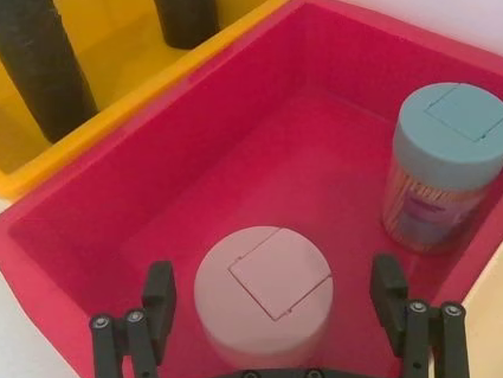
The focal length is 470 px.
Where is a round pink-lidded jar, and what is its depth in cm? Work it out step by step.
Location: (264, 314)
Edge pixels: (194, 286), (332, 300)
Size in pixels = sqrt((332 - 194)^2 + (300 - 286)^2) = 139 px
True size ≈ 4.9 cm
Depth = focal length * true size / size in pixels = 470 * 4.9 / 139 = 16.6 cm
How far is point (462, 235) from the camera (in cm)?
23.3
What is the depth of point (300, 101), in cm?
33.1
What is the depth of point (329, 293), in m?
0.159
